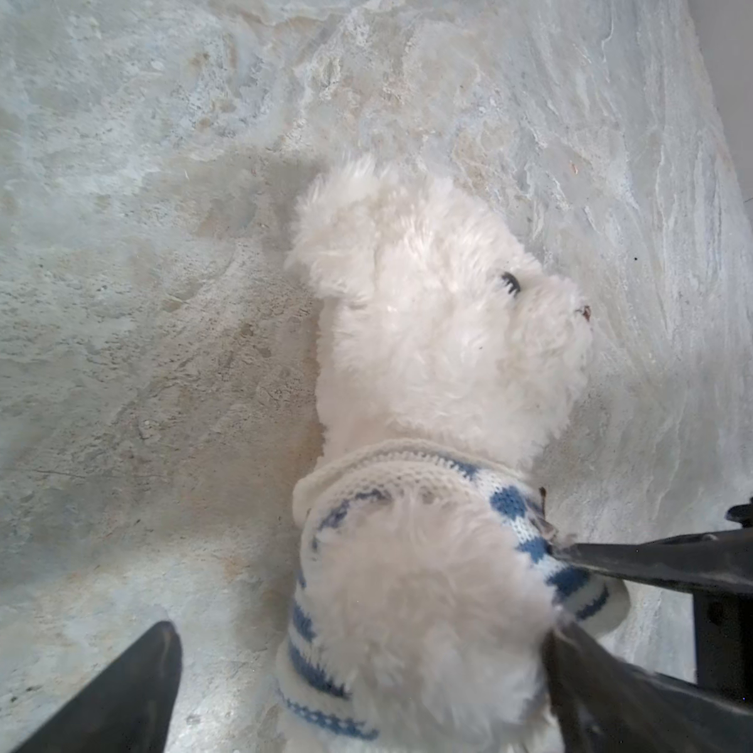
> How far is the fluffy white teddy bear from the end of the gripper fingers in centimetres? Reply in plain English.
Measured at the fingertips, my distance to the fluffy white teddy bear is 8.5 cm.
